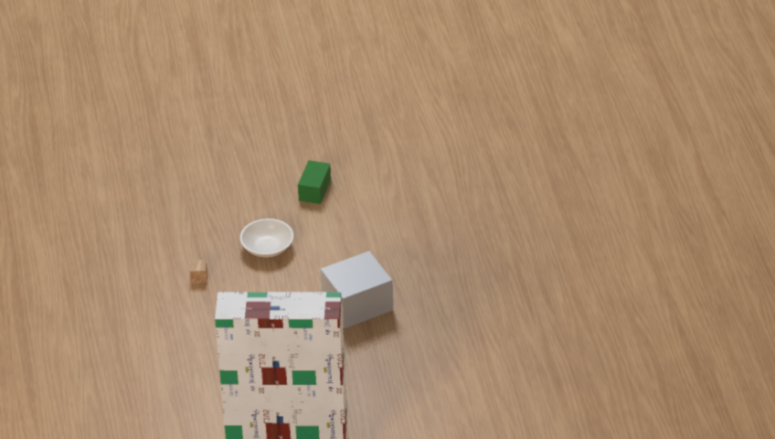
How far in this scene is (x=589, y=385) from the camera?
14.707ft

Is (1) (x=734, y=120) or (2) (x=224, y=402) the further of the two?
(1) (x=734, y=120)

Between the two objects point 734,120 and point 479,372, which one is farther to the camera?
point 734,120

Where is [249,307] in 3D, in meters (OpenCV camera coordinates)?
(-0.196, 0.126, 4.177)

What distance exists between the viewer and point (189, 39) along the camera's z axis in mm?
5156

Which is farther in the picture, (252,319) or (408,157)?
(408,157)

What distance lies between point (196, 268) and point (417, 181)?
423 mm

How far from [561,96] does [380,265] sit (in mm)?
584

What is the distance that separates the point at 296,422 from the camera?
429.4 centimetres

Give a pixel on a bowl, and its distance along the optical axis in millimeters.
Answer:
(267, 237), 4752 millimeters

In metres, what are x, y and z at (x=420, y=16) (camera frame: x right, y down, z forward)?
(0.059, -0.358, 5.188)

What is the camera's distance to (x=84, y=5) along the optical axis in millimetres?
5238

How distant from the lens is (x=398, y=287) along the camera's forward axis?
465.9 centimetres

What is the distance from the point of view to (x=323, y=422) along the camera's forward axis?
429.3cm

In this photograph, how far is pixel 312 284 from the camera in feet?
15.320

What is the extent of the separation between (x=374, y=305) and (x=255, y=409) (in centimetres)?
38.4

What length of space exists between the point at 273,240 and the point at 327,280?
0.191 m

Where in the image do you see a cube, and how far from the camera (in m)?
(198, 271), 4.664 m

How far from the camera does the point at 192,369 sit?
4.532 m
